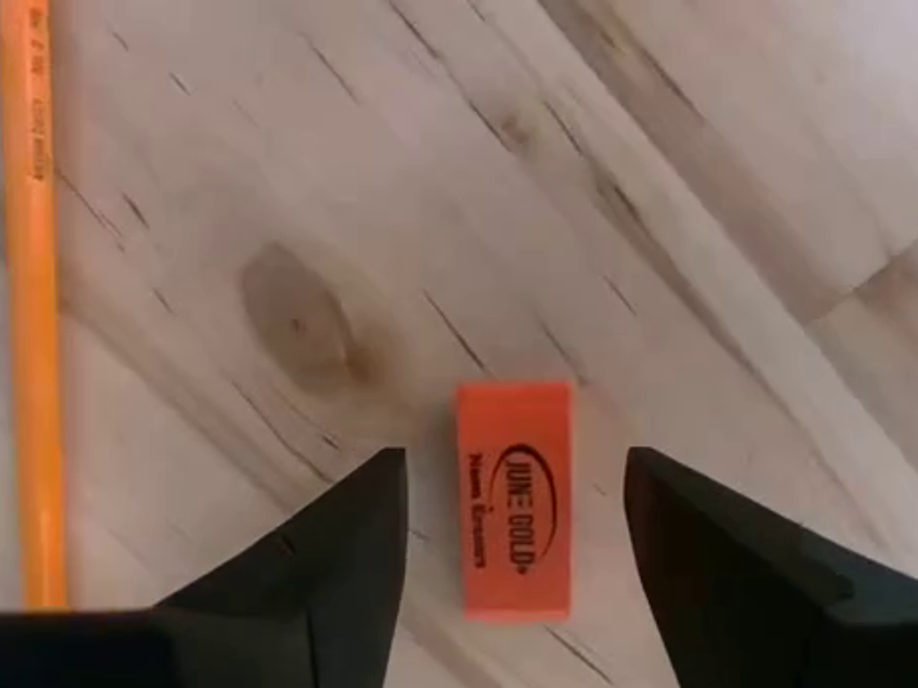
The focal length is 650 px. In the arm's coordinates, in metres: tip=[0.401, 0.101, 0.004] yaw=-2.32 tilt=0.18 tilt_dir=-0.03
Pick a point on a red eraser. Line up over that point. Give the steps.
Red eraser: at (517, 497)
Where the gripper would land: (527, 471)
Error right in the image ≈ -0.002 m
Error up in the image ≈ -0.003 m
Image right, in the arm's axes = (cos(yaw), sin(yaw)) = (cos(-2.32), sin(-2.32)) = (-0.681, -0.732)
Image up, in the arm's axes = (-sin(yaw), cos(yaw)) = (0.732, -0.681)
Move = error right * image right + error up * image up = -0.002 * (-0.681, -0.732) + (-0.003) * (0.732, -0.681) = (-0.001, 0.004) m
Target = tip + move = (0.401, 0.101) + (-0.001, 0.004) = (0.400, 0.105) m
Distance to move = sqrt((-0.001)^2 + 0.004^2) = 0.004 m
Lined up already (within 0.02 m)? 0.004 < 0.02, so yes
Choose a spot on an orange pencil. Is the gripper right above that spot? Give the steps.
Orange pencil: at (36, 300)
Where the gripper would land: (527, 471)
Error right in the image ≈ -0.086 m
Error up in the image ≈ 0.028 m
Image right, in the arm's axes = (cos(yaw), sin(yaw)) = (cos(-2.32), sin(-2.32)) = (-0.681, -0.732)
Image up, in the arm's axes = (-sin(yaw), cos(yaw)) = (0.732, -0.681)
Move = error right * image right + error up * image up = -0.086 * (-0.681, -0.732) + 0.028 * (0.732, -0.681) = (0.079, 0.044) m
Target = tip + move = (0.401, 0.101) + (0.079, 0.044) = (0.480, 0.145) m
Distance to move = sqrt(0.079^2 + 0.044^2) = 0.090 m
Lined up (within 0.02 m)? 0.090 >= 0.02, so no
